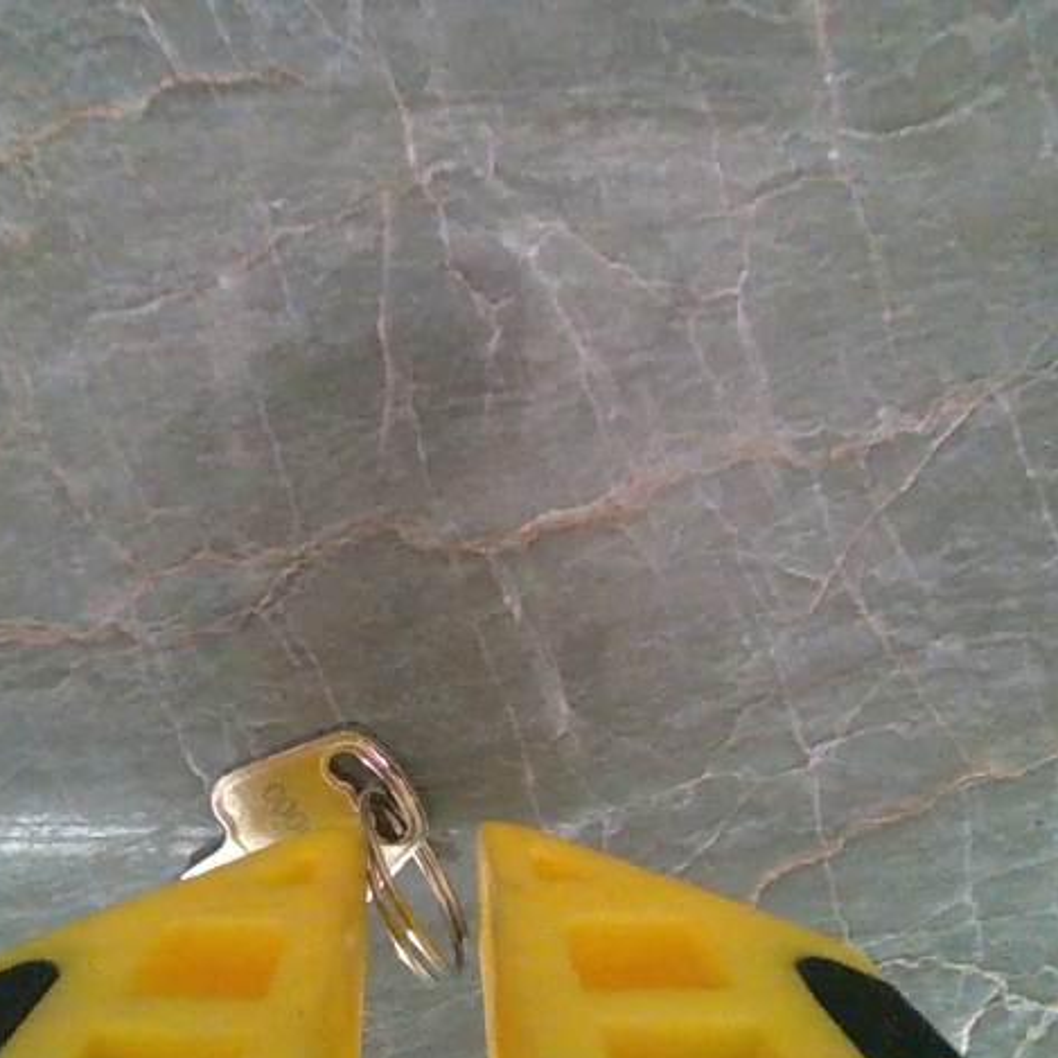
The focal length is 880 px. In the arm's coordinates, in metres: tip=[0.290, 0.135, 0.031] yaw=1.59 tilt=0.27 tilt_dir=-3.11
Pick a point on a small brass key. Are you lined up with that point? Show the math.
Small brass key: at (283, 799)
Going straight down, the gripper lands at: (425, 795)
Gap right in the image: about -0.017 m
Gap up in the image: about 0.000 m
Image right, in the arm's axes = (cos(yaw), sin(yaw)) = (cos(1.59), sin(1.59)) = (-0.019, 1.000)
Image up, in the arm's axes = (-sin(yaw), cos(yaw)) = (-1.000, -0.019)
Move = gap right * image right + gap up * image up = -0.017 * (-0.019, 1.000) + 0.000 * (-1.000, -0.019) = (0.000, -0.017) m
Goal = tip + move = (0.290, 0.135) + (0.000, -0.017) = (0.290, 0.118) m
Length of the move = sqrt(0.000^2 + (-0.017)^2) = 0.017 m
Lined up (within 0.02 m)? 0.017 < 0.02, so yes
